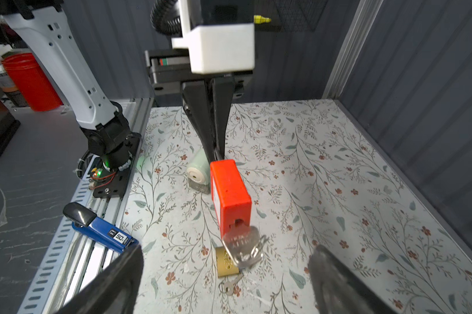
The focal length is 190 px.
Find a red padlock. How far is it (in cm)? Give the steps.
Location: (229, 191)
Edges: (222, 160), (237, 225)
Size in the image = sqrt((237 - 222)^2 + (225 - 160)^2) = 67 px
Physical size ≈ 4.8 cm
Distance from the camera = focal length * physical size / size in the image = 190 * 4.8 / 67 = 13.6 cm
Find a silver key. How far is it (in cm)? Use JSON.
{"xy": [229, 285], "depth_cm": 34.8}
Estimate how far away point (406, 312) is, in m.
0.330
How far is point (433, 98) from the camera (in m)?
0.474
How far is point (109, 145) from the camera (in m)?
0.437
